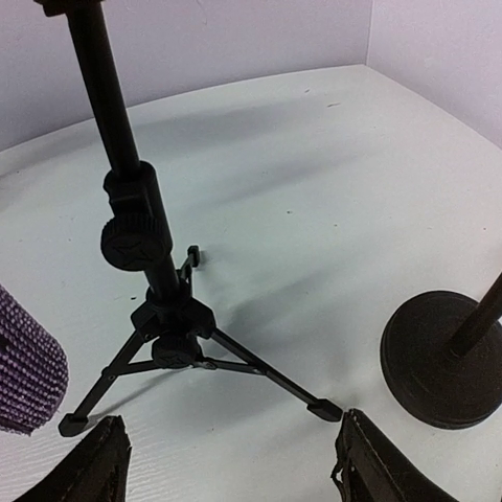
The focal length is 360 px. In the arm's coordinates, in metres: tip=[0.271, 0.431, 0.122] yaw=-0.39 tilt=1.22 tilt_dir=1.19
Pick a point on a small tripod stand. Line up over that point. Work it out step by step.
Small tripod stand: pixel (172, 319)
Spot straight below the gripper: (242, 483)
Offset right in the image ≈ -0.032 m
Offset up in the image ≈ 0.073 m
Image right, in the arm's axes = (cos(yaw), sin(yaw)) = (cos(-0.39), sin(-0.39)) = (0.925, -0.380)
Image up, in the arm's axes = (-sin(yaw), cos(yaw)) = (0.380, 0.925)
Move = offset right × image right + offset up × image up = -0.032 × (0.925, -0.380) + 0.073 × (0.380, 0.925) = (-0.002, 0.080) m
New position = tip + move = (0.271, 0.431) + (-0.002, 0.080) = (0.269, 0.511) m
Length of the move = √((-0.002)² + 0.080²) = 0.080 m
Lined up before moving (within 0.02 m)? 0.080 ≥ 0.02, so no
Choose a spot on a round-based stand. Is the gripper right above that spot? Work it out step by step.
Round-based stand: pixel (448, 391)
Spot straight below the gripper: (242, 483)
Offset right in the image ≈ 0.139 m
Offset up in the image ≈ 0.039 m
Image right, in the arm's axes = (cos(yaw), sin(yaw)) = (cos(-0.39), sin(-0.39)) = (0.925, -0.380)
Image up, in the arm's axes = (-sin(yaw), cos(yaw)) = (0.380, 0.925)
Move = offset right × image right + offset up × image up = 0.139 × (0.925, -0.380) + 0.039 × (0.380, 0.925) = (0.143, -0.017) m
New position = tip + move = (0.271, 0.431) + (0.143, -0.017) = (0.414, 0.414) m
Length of the move = √(0.143² + (-0.017)²) = 0.144 m
Lined up (within 0.02 m)? 0.144 ≥ 0.02, so no
